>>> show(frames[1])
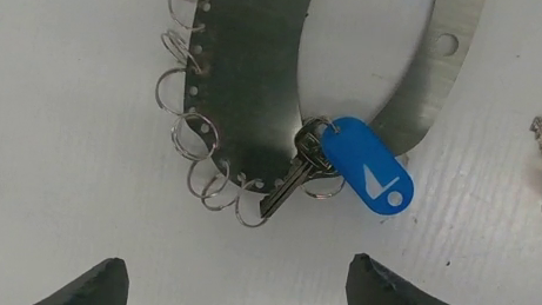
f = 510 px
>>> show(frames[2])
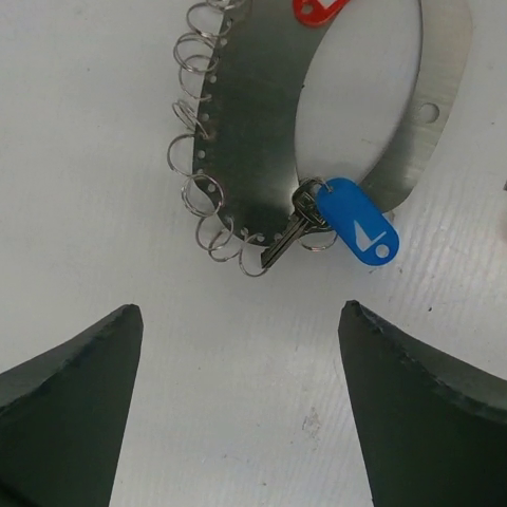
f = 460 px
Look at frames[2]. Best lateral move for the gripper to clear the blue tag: left.
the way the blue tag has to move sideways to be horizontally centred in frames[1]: left.
